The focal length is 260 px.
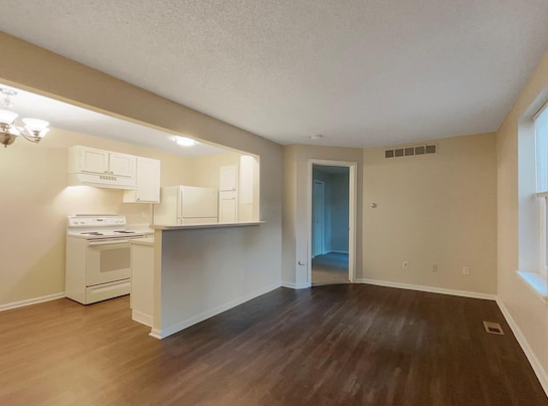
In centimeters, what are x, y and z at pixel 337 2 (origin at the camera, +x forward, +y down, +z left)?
(137, -108, -35)

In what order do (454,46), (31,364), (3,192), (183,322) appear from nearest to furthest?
1. (454,46)
2. (31,364)
3. (183,322)
4. (3,192)

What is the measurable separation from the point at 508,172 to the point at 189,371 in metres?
3.90

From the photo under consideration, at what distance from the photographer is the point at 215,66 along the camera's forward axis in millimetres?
2090

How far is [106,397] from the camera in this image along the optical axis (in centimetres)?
182

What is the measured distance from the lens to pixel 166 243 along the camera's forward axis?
275 cm

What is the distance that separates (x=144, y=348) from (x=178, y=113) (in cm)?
236

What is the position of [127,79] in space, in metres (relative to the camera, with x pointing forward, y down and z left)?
(2.37, -1.08, 1.27)

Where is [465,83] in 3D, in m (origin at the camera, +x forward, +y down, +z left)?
(2.17, -1.06, -1.71)

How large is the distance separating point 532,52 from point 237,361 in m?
3.30

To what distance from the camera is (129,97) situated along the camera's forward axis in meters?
2.43

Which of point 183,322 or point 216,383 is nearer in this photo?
point 216,383

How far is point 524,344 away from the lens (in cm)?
216

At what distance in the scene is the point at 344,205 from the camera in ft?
25.2

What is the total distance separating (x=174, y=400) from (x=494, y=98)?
3820mm

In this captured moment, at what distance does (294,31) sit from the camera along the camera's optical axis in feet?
5.34

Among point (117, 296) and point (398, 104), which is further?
point (117, 296)

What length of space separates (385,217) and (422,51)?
9.90 feet

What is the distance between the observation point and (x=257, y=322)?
9.79 feet

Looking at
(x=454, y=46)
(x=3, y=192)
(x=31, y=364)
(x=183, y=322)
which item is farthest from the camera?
(x=3, y=192)

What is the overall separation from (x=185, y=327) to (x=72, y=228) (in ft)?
8.57

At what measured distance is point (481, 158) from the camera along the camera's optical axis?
354 cm

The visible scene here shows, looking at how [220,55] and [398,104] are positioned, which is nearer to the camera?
[220,55]
